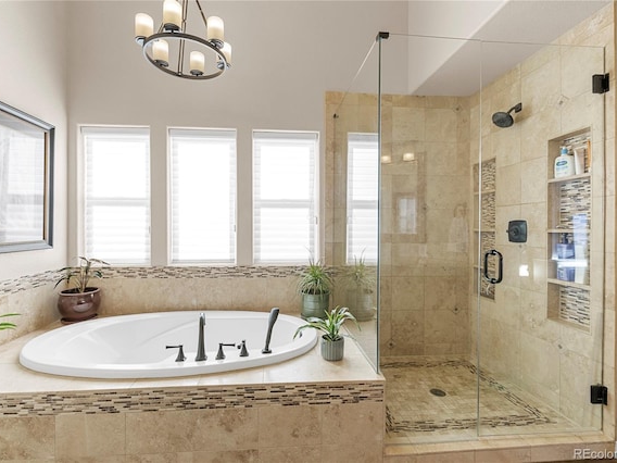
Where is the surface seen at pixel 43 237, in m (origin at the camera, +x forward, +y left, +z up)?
(2.34, 1.97, -0.04)

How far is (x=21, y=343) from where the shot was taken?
200 centimetres

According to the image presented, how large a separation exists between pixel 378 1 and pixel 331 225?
2008 millimetres

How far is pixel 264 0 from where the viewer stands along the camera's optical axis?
274cm

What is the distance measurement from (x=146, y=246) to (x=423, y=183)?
2.38 metres

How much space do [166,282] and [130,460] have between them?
142cm

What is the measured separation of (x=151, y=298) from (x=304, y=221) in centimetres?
146

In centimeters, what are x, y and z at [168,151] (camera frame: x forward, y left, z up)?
(271, 119, 68)

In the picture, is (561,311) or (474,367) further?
(474,367)

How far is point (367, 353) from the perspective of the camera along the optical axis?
6.28ft

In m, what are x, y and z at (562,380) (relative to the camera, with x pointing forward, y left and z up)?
(2.01, -1.53, -0.90)

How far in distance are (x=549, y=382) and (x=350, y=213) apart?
1.62 metres

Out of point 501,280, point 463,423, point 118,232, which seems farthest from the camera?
point 118,232

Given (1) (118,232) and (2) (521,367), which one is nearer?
(2) (521,367)

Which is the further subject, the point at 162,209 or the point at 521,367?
the point at 162,209

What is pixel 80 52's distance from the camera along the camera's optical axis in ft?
8.48

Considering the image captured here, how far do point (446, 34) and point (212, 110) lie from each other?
1.87 metres

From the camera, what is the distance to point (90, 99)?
8.54 ft

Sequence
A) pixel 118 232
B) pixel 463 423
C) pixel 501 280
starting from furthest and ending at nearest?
pixel 118 232 > pixel 501 280 > pixel 463 423

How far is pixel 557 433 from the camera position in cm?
185

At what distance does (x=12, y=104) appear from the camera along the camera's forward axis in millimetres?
2050

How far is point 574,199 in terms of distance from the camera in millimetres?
1989

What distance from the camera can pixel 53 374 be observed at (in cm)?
157
